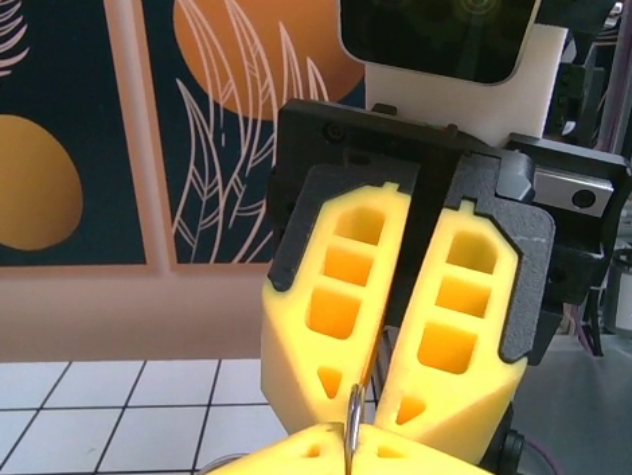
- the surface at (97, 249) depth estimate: 0.734 meters
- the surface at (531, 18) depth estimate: 0.113 meters
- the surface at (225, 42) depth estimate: 0.629 meters
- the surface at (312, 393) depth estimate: 0.100 meters
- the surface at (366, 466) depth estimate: 0.073 meters
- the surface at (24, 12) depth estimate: 0.621 meters
